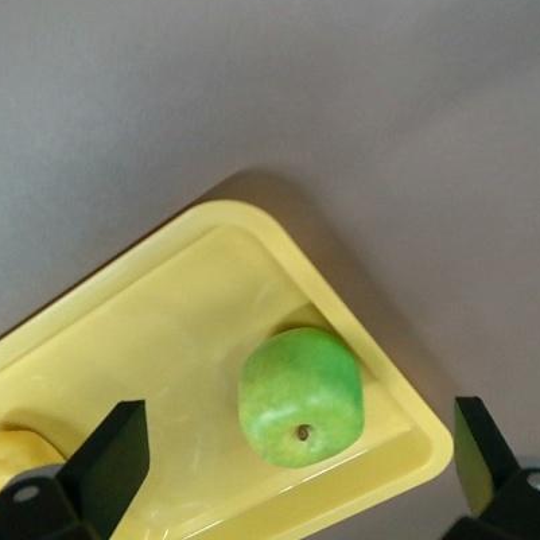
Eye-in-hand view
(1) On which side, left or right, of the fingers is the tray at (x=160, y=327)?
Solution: left
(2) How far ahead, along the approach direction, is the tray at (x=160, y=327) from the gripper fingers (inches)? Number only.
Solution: 7.3
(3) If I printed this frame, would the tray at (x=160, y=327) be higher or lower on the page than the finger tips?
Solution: higher
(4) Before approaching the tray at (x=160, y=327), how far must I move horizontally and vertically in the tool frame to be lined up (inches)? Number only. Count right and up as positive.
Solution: [-4.2, -1.4]
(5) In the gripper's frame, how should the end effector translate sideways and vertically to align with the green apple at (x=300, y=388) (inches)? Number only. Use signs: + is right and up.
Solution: [-0.3, -2.2]
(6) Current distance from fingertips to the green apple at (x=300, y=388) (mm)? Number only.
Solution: 147
